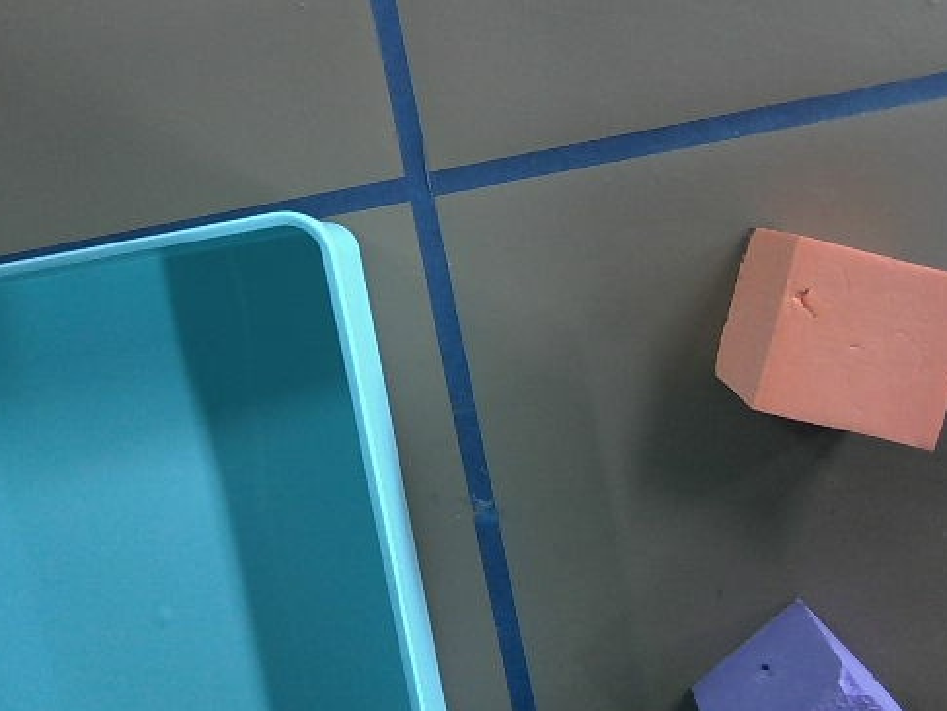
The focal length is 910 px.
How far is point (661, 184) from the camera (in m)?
0.360
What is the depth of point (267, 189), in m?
0.367
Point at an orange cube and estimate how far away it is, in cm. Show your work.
Pixel: (840, 336)
Edges: (824, 422), (866, 252)
Apparent span = √((866 - 824)² + (422 - 252)²) = 175 px
Real span ≈ 5.9 cm
Depth = focal length × real span / apparent span = 910 × 5.9 / 175 = 30.7 cm
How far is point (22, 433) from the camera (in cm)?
37.9
